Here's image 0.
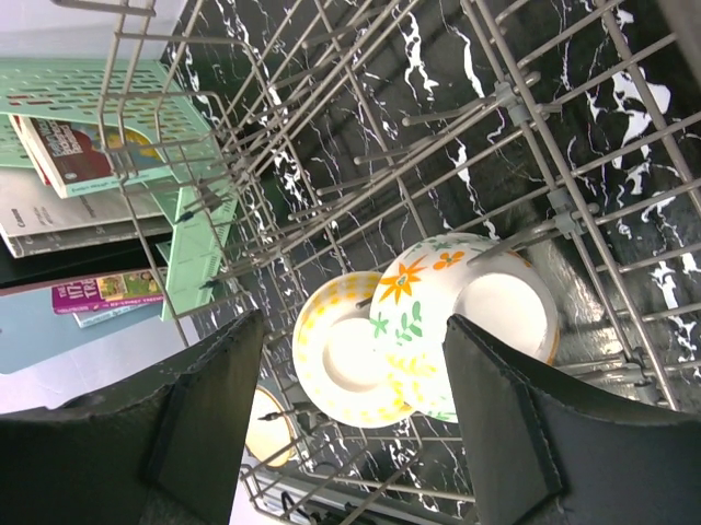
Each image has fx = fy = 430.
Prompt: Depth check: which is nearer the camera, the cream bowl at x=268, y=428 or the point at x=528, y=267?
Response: the point at x=528, y=267

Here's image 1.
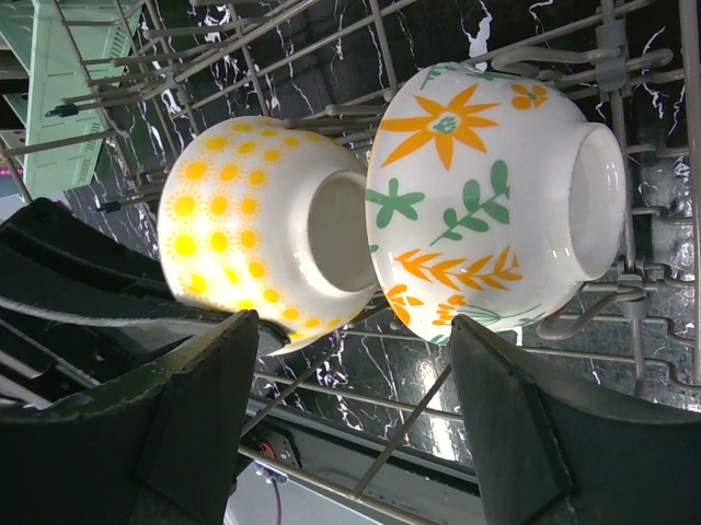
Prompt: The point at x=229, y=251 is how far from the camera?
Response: 16.8 cm

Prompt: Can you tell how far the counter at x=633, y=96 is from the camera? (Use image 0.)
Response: 25.0 cm

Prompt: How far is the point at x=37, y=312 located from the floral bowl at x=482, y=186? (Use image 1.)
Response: 16.6 cm

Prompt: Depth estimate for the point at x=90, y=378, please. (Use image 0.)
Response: 77.5 cm

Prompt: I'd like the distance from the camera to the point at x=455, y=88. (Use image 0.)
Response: 32.7 cm

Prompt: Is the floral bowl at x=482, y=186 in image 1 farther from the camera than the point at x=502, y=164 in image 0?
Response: no

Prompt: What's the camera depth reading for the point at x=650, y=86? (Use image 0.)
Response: 24.3 cm

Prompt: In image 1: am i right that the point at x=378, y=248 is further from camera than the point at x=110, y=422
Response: yes

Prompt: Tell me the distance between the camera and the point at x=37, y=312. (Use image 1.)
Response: 15.9 cm

